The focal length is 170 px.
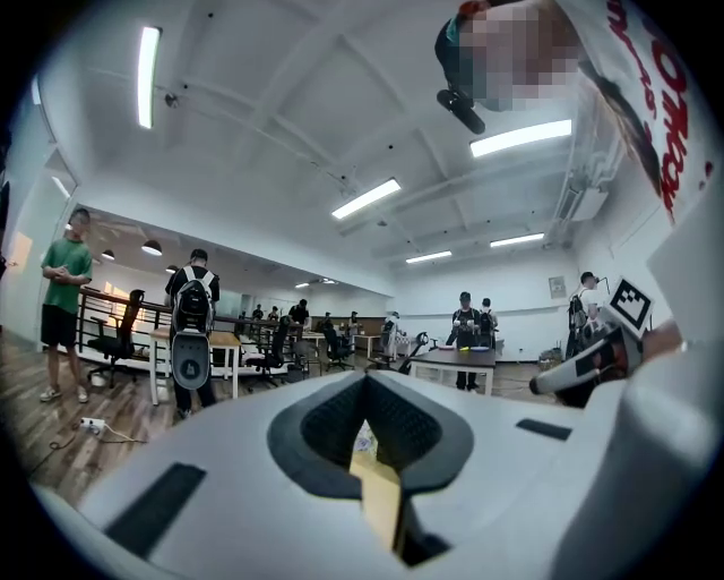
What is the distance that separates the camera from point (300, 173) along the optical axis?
8.770 ft

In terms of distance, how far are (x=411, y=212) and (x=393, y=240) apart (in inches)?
48.99

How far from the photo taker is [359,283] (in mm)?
4644

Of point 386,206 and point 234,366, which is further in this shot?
point 386,206

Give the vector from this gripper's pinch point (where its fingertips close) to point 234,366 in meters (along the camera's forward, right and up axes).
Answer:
(1.410, -1.391, -0.800)

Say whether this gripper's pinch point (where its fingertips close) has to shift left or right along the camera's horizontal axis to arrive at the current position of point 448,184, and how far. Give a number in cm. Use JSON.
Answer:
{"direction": "right", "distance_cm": 143.5}

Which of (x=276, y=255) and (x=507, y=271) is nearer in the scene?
(x=276, y=255)

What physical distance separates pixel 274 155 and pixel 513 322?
6.349 metres

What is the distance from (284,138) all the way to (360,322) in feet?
18.080

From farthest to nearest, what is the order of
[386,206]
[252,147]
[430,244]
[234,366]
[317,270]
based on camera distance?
[430,244]
[317,270]
[386,206]
[252,147]
[234,366]

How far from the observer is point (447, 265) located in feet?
15.732

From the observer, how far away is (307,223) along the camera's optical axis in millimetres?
3575

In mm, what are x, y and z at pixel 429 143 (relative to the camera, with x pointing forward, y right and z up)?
(1891, 956, 2050)

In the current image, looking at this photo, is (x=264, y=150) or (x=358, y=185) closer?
(x=264, y=150)

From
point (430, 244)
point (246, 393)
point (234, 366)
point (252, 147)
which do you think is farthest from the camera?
point (430, 244)

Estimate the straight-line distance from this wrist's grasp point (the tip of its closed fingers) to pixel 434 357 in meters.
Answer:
1.831

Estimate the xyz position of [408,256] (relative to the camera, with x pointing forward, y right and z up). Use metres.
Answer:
(4.741, 1.355, 0.910)

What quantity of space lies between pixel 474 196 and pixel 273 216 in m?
3.895

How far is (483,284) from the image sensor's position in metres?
4.105

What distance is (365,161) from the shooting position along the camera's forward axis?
95.58 inches

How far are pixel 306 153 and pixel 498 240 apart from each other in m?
3.993

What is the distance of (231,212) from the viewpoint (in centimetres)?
238.3

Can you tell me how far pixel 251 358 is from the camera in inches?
81.39

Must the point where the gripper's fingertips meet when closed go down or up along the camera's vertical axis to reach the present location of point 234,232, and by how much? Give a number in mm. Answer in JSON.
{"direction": "up", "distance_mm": 994}

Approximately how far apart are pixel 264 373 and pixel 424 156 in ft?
13.657

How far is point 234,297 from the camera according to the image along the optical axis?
4954 millimetres

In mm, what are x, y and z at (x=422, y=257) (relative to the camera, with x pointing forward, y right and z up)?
(4134, 1537, 774)
